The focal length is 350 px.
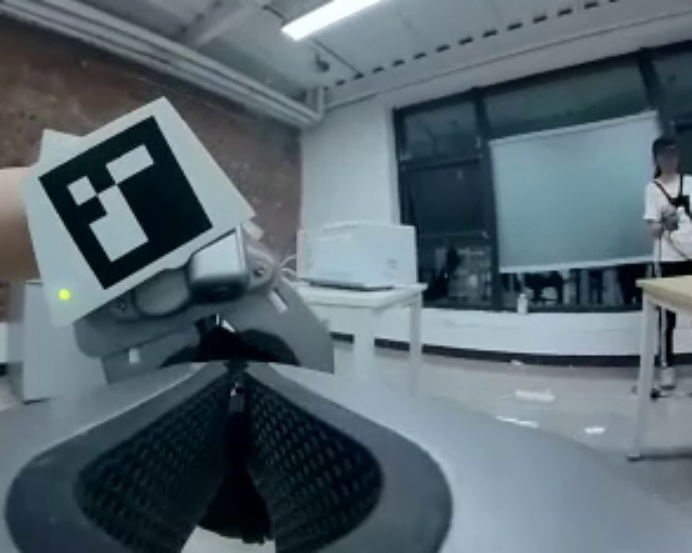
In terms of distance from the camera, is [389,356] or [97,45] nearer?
[97,45]

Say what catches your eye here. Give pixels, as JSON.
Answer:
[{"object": "person", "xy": [671, 236]}]

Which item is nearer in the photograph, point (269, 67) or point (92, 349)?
point (92, 349)

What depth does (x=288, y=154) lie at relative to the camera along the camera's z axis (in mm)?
3626

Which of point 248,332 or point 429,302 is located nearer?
point 248,332

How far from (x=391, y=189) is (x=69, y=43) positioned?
307.1 centimetres

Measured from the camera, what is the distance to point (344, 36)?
260.2 centimetres

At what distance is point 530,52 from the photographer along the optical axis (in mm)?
2652

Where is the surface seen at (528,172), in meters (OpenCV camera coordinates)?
(1.645, -0.822, 3.071)

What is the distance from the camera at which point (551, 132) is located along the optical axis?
2930mm

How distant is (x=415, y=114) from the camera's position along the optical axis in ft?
11.318

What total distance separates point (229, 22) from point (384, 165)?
2.023m

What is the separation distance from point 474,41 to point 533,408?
2.822 meters

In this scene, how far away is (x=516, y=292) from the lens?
3.239m

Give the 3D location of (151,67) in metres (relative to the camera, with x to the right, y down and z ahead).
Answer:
(-1.410, -1.547, 2.063)

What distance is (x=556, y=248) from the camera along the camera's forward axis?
3.041 m

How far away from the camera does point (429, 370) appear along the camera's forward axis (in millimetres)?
2795

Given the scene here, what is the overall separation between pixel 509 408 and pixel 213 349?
2206 mm
